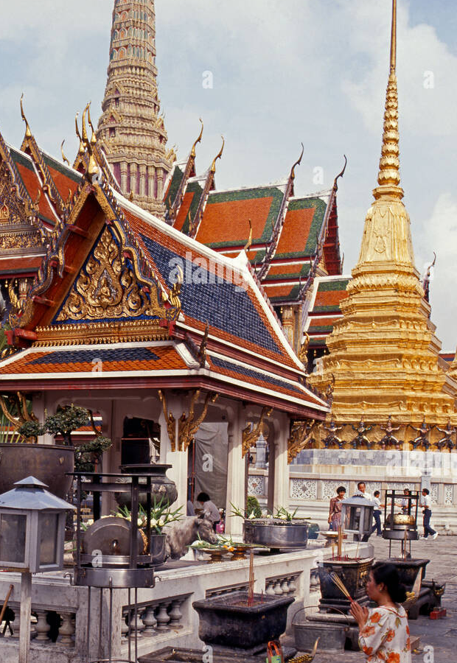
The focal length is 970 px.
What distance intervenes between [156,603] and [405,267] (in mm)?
27696

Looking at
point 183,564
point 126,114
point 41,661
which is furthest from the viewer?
point 126,114

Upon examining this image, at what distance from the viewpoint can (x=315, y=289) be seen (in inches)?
1694

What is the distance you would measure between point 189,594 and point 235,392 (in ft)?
15.9

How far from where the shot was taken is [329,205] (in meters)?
43.0

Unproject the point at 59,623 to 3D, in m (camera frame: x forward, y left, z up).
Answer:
(7.60, 1.31, -2.27)

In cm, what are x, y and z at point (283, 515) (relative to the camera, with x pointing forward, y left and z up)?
(1404, -78, -263)

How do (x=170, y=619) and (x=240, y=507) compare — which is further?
(x=240, y=507)

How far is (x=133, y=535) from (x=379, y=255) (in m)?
28.9

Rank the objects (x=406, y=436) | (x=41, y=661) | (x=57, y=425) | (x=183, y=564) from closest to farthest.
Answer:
(x=41, y=661) < (x=183, y=564) < (x=57, y=425) < (x=406, y=436)

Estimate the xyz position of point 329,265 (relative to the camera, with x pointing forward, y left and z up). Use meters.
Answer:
(49.58, -5.11, 3.36)

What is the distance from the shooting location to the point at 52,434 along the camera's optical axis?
12.9 metres

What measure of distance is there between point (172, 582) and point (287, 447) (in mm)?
8859

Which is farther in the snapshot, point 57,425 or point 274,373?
point 274,373

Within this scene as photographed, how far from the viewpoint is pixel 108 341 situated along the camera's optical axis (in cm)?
1328

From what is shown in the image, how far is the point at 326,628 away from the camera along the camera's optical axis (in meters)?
9.94

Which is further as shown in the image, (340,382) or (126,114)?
(126,114)

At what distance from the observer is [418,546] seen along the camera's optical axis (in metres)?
23.2

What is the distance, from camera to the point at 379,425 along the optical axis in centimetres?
3105

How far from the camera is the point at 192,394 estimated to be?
12.6 metres

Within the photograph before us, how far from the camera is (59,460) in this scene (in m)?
9.38

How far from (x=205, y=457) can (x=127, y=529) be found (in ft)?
43.9

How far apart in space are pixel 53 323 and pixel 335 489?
16580 millimetres
